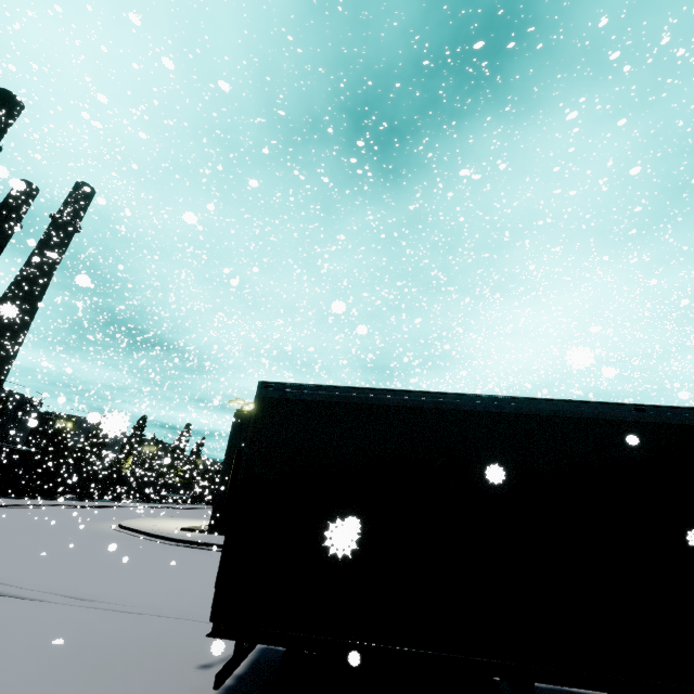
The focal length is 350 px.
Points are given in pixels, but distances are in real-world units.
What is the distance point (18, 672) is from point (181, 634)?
2224 mm

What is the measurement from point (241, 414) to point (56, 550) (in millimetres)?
12205

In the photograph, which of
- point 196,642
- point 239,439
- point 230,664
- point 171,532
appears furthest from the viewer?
point 239,439

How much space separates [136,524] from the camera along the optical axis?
23344 mm

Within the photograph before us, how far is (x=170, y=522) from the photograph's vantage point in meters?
27.4

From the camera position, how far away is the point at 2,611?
20.1 ft

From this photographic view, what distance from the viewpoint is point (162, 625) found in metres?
6.24

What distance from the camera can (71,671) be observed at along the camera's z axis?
4410 millimetres

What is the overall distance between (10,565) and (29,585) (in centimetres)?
427

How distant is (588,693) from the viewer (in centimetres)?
524

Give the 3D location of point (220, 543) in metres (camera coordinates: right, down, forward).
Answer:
(-6.39, 9.95, 17.55)

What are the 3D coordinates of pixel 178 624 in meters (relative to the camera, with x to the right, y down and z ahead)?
(-3.10, 5.09, 6.38)

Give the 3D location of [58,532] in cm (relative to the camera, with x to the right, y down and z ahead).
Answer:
(-1493, 961, 1792)

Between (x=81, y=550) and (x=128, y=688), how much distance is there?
13.2 m

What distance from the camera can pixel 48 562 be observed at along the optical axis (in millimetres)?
11312

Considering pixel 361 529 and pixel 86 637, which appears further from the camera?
pixel 86 637

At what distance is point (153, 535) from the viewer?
1903 centimetres

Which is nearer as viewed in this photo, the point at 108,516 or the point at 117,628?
the point at 117,628

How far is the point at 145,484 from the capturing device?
5816 centimetres

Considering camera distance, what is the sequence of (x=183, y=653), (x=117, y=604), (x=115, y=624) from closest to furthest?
(x=183, y=653) → (x=115, y=624) → (x=117, y=604)

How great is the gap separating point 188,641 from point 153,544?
14167mm

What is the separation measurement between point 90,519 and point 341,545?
110 ft

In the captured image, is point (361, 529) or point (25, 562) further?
point (25, 562)
